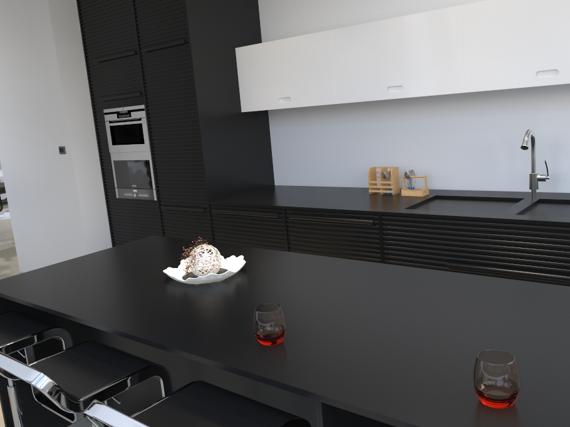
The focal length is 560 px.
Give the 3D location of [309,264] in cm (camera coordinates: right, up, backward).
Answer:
(11, -22, -240)

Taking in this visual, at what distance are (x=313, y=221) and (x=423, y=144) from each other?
3.31 ft

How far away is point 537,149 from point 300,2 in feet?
6.99

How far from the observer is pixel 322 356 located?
152cm

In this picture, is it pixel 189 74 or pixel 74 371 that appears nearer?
pixel 74 371

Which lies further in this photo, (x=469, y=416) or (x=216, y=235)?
(x=216, y=235)

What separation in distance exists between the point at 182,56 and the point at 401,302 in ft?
9.87

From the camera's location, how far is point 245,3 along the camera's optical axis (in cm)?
454

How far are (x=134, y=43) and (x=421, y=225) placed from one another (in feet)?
9.22

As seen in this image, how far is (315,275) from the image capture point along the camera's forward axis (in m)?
2.24

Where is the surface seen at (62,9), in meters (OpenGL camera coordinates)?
(-1.94, 1.78, -4.79)

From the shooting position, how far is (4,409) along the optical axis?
2.63m

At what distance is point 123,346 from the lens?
96.3 inches

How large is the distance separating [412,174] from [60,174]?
323 cm

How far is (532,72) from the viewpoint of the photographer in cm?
314

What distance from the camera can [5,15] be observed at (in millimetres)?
5211

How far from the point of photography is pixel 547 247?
9.31 feet

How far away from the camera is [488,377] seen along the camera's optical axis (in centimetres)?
119

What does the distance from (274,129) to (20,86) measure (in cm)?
254

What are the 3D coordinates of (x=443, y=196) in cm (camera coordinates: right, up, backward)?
(106, 12, -373)

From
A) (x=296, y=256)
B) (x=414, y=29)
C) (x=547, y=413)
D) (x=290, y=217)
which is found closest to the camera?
(x=547, y=413)

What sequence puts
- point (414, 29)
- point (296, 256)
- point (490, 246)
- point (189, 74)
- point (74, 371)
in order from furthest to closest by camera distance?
point (189, 74) → point (414, 29) → point (490, 246) → point (296, 256) → point (74, 371)

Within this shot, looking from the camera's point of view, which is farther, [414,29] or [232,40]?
[232,40]
